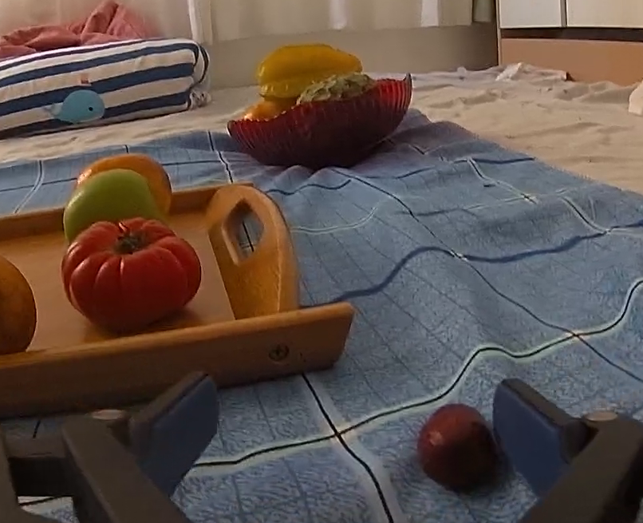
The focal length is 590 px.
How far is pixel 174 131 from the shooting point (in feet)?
3.060

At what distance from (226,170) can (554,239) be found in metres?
0.374

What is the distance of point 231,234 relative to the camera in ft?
1.209

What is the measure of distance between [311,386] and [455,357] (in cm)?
5.5

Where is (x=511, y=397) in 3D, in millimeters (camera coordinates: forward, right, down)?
(115, 38, 28)

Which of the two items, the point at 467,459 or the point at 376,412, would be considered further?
the point at 376,412

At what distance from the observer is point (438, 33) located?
1.790m

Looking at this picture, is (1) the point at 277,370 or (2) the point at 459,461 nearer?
(2) the point at 459,461

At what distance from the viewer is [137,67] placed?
113.0 cm

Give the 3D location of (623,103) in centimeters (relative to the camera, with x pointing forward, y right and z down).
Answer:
(88.5, 50.5, -26.4)

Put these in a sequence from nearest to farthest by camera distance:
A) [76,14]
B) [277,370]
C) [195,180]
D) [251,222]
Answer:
[277,370], [251,222], [195,180], [76,14]

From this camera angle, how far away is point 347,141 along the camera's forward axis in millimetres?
610

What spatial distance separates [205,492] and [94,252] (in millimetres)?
136

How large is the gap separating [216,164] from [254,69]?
3.783 feet

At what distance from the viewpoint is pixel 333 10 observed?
169.9 cm

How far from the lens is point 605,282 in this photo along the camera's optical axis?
256 millimetres

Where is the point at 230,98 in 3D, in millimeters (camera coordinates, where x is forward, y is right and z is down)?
(1373, -218, -385)

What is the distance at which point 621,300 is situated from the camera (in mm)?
232

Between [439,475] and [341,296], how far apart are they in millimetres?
155

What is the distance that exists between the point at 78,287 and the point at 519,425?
0.671 ft

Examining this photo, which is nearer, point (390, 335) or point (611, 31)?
point (390, 335)

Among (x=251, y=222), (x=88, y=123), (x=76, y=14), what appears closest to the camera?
(x=251, y=222)

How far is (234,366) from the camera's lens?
0.226 meters
